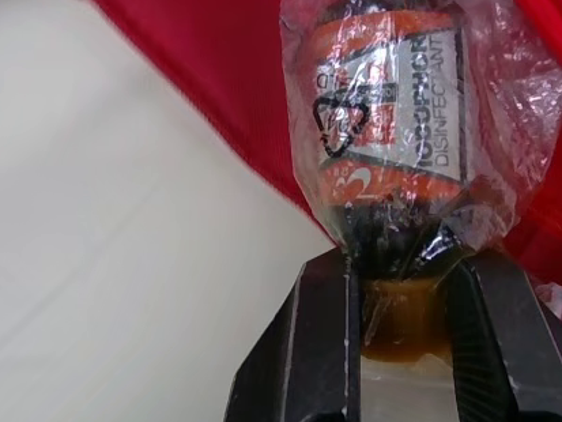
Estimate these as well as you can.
What is the depth value of pixel [467, 277]? No need to be exact. about 8 centimetres
What is the depth value of the wrapped disinfectant bottle at [380, 130]? No need to be exact. about 8 centimetres
What is the depth value of pixel [399, 144]? No need to be exact. about 8 centimetres
